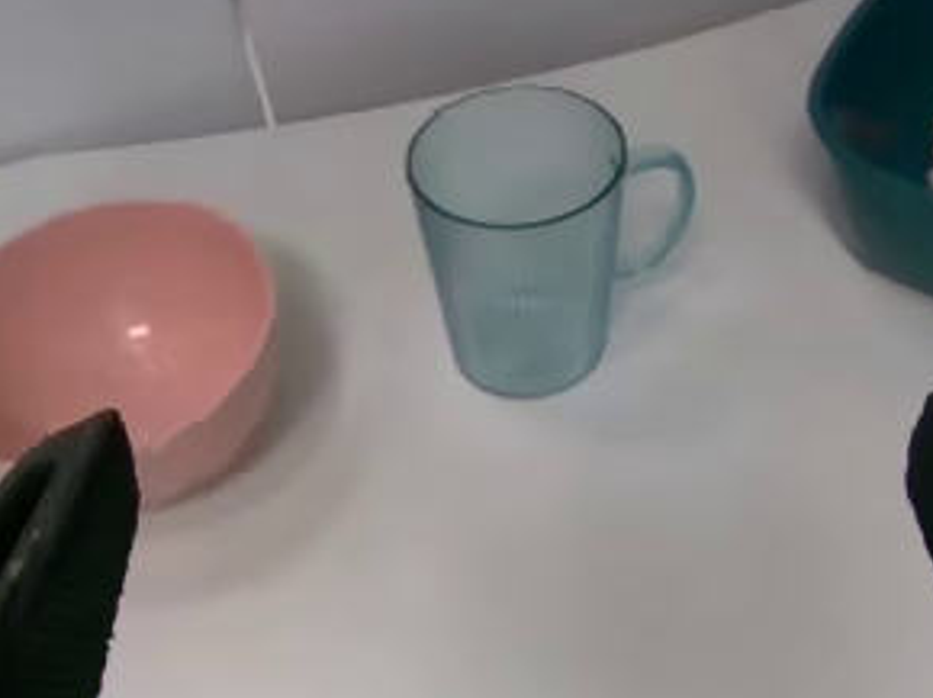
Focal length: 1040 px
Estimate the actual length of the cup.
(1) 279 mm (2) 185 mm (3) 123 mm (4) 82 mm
3
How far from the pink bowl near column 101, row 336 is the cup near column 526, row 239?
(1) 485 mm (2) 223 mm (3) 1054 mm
2
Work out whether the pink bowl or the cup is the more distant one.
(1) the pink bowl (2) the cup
1
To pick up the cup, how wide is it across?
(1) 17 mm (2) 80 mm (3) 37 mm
2
